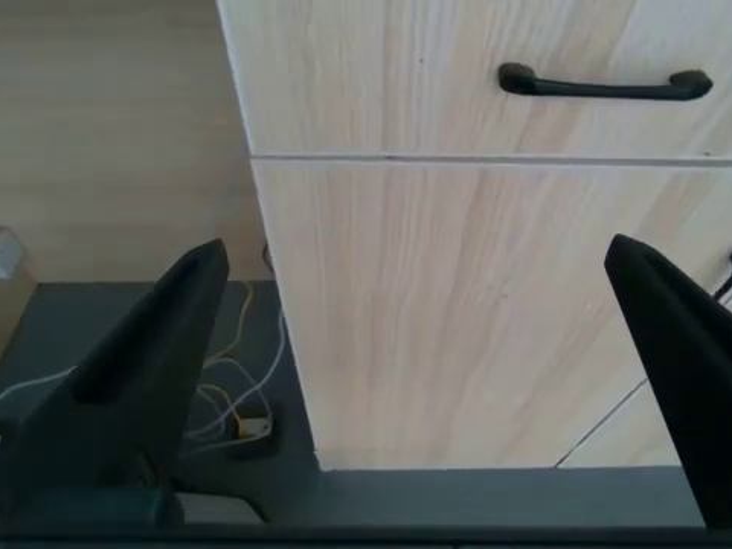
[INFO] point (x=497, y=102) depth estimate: 12.4 inches
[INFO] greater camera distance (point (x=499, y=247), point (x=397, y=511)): Point (x=397, y=511)
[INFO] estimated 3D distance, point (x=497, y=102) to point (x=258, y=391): 35.9 inches
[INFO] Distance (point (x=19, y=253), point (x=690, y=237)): 52.0 inches
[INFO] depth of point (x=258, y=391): 42.9 inches
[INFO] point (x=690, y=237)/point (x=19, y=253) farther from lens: Point (x=19, y=253)
